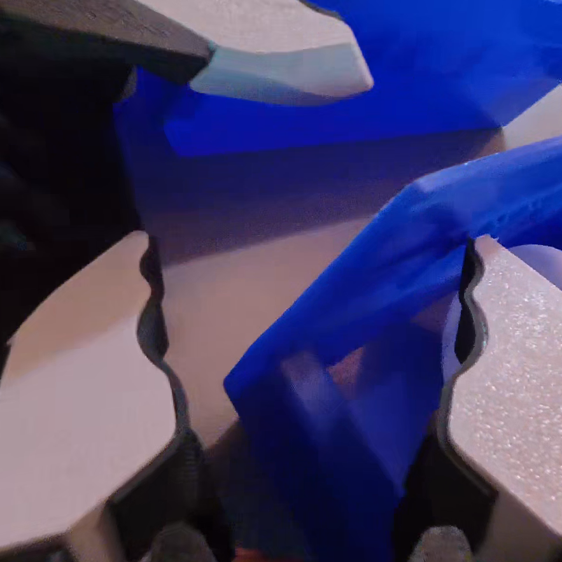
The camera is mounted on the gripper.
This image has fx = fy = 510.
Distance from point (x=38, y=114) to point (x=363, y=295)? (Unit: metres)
Around 0.118 m, point to point.
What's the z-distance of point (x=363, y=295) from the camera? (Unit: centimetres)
About 12.6 cm from the camera.
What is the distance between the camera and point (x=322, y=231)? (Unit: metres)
Its depth is about 0.224 m.
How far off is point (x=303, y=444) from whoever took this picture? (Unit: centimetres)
That's 12.5 cm.
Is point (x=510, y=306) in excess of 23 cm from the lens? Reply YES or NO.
NO.
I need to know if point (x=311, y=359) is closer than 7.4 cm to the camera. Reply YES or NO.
NO.
